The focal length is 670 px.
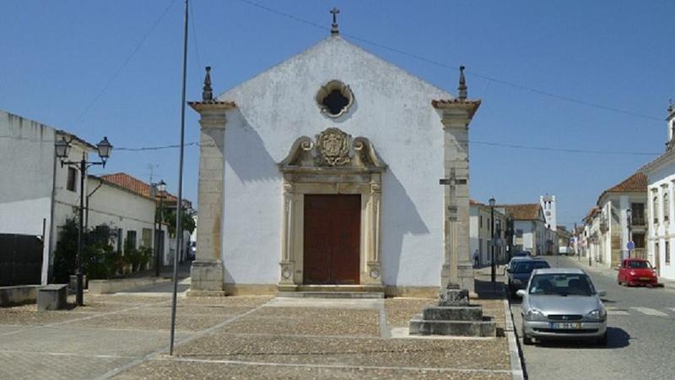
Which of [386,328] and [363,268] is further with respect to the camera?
[363,268]

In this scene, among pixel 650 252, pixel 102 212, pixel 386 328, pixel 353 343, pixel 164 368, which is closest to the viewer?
pixel 164 368

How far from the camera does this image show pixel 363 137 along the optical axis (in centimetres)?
2133

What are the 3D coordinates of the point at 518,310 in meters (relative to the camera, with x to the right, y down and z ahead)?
(5.07, 3.37, 18.83)

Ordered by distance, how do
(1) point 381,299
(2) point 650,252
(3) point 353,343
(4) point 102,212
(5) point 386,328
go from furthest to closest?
(2) point 650,252
(4) point 102,212
(1) point 381,299
(5) point 386,328
(3) point 353,343

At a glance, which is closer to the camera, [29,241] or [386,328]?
[386,328]

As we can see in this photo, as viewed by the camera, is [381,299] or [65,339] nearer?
[65,339]

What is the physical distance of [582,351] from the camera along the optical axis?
1143 cm

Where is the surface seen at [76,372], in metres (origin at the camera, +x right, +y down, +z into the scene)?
(-3.43, 2.40, 8.81)

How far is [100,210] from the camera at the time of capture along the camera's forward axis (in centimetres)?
3153

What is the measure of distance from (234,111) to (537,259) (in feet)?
42.1

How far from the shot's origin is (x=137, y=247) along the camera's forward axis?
3712 centimetres

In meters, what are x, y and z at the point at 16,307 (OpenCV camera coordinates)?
(-8.52, 3.12, 17.83)

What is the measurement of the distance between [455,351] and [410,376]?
221 centimetres

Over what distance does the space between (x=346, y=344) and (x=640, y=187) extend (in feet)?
159

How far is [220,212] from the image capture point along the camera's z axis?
2123cm

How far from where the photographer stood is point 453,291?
12992 mm

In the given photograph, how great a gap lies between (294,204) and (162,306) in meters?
5.25

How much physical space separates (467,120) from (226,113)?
766 centimetres

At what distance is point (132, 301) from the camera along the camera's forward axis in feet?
64.5

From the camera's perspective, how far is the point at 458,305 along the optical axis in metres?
13.0

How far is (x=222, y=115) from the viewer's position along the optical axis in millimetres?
21578

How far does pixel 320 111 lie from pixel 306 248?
4.42 metres
